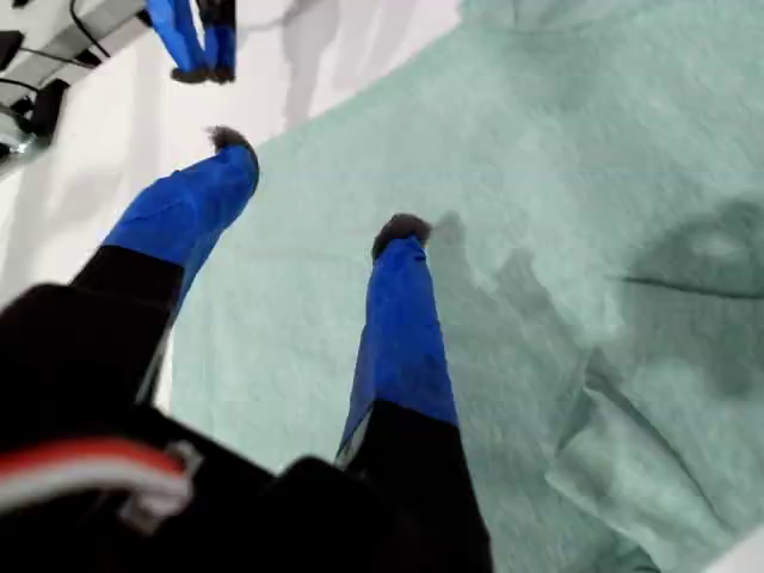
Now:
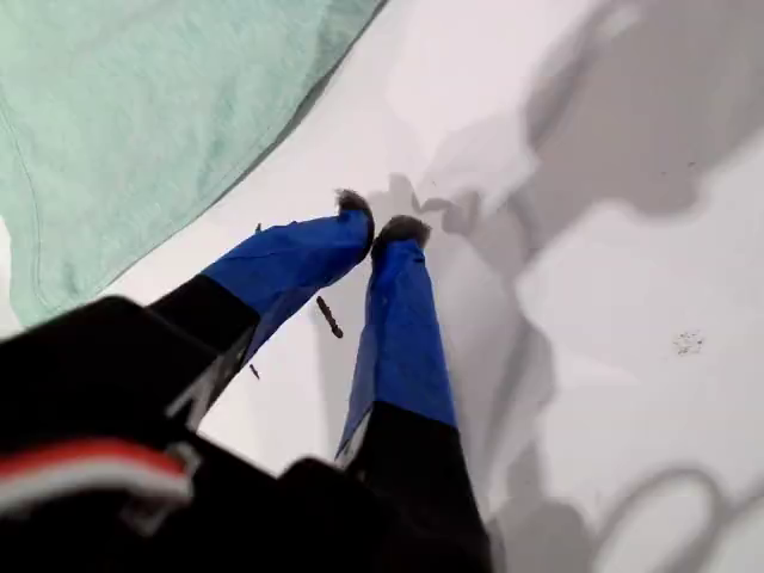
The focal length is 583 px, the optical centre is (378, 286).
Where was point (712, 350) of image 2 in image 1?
out of view
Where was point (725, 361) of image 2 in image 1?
out of view
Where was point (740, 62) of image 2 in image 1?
out of view
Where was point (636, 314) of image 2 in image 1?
out of view
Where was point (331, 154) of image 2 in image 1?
out of view
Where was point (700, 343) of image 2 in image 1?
out of view
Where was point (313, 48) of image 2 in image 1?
out of view
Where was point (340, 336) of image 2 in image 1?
out of view
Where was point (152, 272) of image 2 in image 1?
out of view
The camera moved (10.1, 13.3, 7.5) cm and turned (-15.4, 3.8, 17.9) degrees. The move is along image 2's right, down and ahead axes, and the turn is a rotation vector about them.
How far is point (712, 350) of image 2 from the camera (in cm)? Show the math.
In image 1: out of view, so can't triangulate
Depth ≈ 16.8 cm
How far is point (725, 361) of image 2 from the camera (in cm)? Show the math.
In image 1: out of view, so can't triangulate
Depth ≈ 16.6 cm
